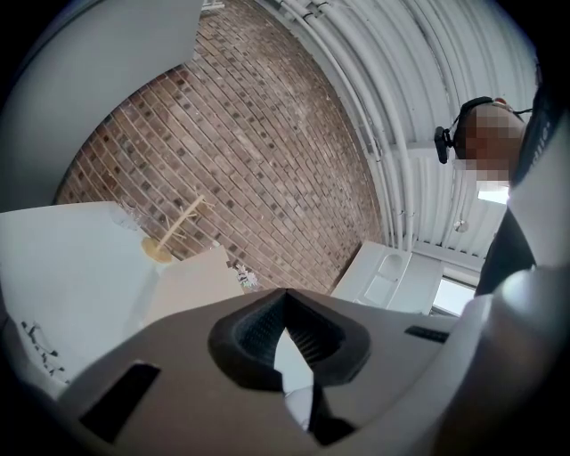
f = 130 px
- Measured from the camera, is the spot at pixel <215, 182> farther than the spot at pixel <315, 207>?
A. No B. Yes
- A
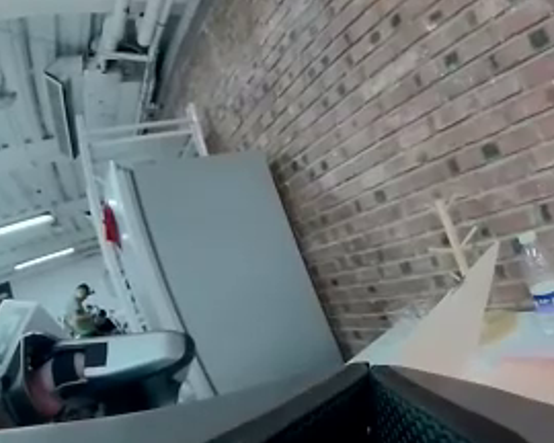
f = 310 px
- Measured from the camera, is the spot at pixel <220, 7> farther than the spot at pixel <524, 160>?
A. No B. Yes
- B
